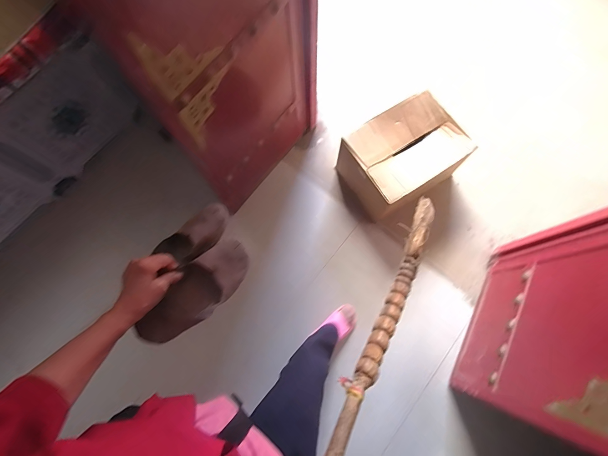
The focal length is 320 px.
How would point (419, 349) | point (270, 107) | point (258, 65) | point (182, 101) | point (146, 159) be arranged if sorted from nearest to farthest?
1. point (182, 101)
2. point (258, 65)
3. point (270, 107)
4. point (419, 349)
5. point (146, 159)

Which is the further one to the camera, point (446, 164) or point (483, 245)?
point (483, 245)

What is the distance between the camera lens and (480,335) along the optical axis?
1.12m

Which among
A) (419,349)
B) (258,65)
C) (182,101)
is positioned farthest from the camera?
(419,349)

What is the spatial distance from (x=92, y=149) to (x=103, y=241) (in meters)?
0.42

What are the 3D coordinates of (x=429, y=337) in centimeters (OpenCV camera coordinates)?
(50.8, 44.2, 127.8)

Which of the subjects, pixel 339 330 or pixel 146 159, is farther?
pixel 146 159

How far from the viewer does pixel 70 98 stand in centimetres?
117.6

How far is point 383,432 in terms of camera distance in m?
1.17

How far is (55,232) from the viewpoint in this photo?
1.38 m

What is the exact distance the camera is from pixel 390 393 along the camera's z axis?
1.24 metres

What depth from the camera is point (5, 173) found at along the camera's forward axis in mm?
1144

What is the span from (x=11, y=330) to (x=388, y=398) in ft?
5.28

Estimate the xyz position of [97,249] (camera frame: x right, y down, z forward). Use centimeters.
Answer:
(-97.8, 10.0, 149.9)

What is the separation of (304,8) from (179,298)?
85.7 cm

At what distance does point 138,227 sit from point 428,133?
140.5 cm

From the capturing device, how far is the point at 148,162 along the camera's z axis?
1500mm

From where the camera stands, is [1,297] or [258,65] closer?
[258,65]

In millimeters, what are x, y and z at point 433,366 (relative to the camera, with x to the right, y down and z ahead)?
(494, 529, 1211)

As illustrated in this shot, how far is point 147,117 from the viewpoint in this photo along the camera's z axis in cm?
147.2

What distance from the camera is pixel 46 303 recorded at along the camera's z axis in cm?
142.1

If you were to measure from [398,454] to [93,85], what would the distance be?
5.797 ft

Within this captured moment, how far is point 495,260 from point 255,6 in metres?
1.22
